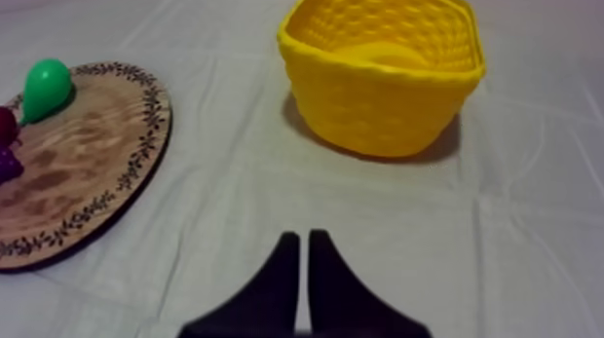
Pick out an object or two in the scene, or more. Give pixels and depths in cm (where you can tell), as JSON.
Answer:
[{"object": "basket", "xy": [380, 111], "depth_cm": 29.8}, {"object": "banana", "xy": [382, 56]}]

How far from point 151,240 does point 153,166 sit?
81 mm

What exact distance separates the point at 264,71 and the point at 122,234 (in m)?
0.253

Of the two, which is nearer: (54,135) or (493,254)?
(493,254)

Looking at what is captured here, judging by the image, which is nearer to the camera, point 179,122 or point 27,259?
point 27,259

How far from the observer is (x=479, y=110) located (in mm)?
410

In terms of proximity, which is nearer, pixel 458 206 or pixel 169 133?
pixel 458 206

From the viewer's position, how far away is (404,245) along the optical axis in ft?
0.962

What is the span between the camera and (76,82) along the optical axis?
1.410 ft

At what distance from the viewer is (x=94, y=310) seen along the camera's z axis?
24.7 centimetres

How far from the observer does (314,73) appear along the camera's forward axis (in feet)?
0.957

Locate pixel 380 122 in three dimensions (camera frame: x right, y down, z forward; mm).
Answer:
(65, -39, 309)

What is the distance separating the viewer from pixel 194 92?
41.8 centimetres

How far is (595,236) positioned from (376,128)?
0.257 meters

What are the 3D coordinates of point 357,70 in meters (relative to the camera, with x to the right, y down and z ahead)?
(0.040, -0.073, 0.271)

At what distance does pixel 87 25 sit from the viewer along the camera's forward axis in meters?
0.553

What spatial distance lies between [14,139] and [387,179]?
0.438 metres

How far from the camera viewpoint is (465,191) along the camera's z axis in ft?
1.086
